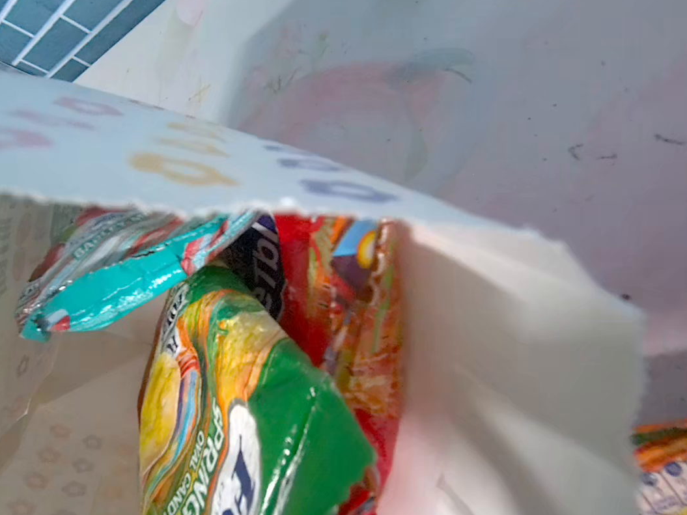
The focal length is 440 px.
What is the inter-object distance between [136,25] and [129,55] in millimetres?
30

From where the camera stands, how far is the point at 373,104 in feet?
0.924

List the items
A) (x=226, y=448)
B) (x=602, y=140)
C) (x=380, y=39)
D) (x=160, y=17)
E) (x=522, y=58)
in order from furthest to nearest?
(x=160, y=17)
(x=380, y=39)
(x=522, y=58)
(x=602, y=140)
(x=226, y=448)

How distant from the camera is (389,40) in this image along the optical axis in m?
0.284

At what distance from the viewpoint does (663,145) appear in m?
0.201

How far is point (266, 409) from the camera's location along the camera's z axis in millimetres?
91

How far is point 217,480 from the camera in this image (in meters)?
0.104

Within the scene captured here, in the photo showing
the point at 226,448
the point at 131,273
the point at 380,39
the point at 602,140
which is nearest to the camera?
the point at 226,448

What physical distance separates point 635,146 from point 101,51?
598mm

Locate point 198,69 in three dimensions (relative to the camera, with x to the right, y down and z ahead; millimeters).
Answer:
(-132, -157, 395)

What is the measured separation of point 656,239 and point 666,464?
0.081 metres

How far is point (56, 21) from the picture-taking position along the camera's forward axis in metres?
0.504

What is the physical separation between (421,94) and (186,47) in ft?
0.854

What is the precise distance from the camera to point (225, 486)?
9.9cm

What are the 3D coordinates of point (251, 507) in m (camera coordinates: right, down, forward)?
(-0.019, 0.049, 0.086)

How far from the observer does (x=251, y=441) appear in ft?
0.299

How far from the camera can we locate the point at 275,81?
33.6cm

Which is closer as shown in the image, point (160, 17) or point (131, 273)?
point (131, 273)

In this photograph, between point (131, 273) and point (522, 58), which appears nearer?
point (131, 273)

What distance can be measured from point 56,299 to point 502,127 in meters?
0.215

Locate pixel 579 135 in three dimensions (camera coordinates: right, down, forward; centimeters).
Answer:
(10.1, -4.9, 21.7)

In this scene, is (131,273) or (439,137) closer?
(131,273)

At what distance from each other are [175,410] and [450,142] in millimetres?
189
